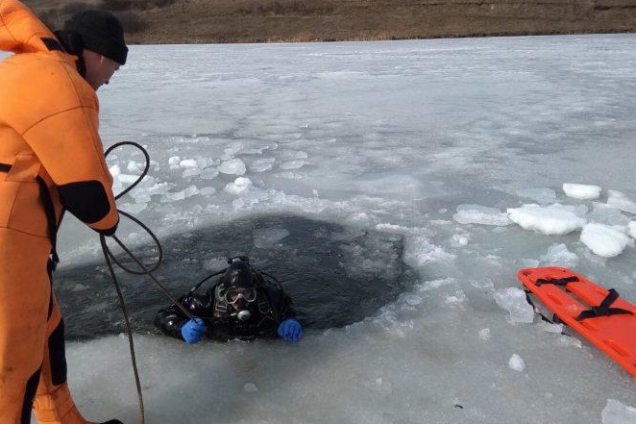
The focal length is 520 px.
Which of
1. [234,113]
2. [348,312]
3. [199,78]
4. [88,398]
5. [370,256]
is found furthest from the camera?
[199,78]

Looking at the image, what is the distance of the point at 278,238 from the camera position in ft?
12.1

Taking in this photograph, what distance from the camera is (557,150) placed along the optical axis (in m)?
5.61

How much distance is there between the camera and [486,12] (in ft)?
109

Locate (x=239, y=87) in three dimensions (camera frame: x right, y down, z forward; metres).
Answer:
(-1.60, -2.55, 10.54)

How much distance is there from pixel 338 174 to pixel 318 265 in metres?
1.84

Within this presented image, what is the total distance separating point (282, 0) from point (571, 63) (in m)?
30.7

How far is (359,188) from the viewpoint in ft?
15.1

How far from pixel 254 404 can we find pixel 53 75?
148 centimetres

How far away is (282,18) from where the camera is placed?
3556cm

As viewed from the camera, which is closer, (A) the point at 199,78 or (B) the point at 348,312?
(B) the point at 348,312

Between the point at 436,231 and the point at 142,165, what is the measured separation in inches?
122

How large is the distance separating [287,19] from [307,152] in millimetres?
31987

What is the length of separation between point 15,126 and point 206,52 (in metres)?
21.0

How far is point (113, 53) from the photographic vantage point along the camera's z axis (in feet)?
5.45

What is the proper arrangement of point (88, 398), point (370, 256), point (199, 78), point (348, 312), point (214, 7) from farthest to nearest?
point (214, 7)
point (199, 78)
point (370, 256)
point (348, 312)
point (88, 398)

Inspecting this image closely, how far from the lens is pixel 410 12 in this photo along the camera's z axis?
34.4 meters

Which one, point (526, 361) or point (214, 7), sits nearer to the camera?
point (526, 361)

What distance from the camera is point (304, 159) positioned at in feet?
18.0

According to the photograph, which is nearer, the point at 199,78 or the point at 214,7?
the point at 199,78

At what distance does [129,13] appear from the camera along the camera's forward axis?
3766 cm

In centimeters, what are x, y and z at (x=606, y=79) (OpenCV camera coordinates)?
(565, -259, 1026)

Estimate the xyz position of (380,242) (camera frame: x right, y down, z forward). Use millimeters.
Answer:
(432, 212, 3572)
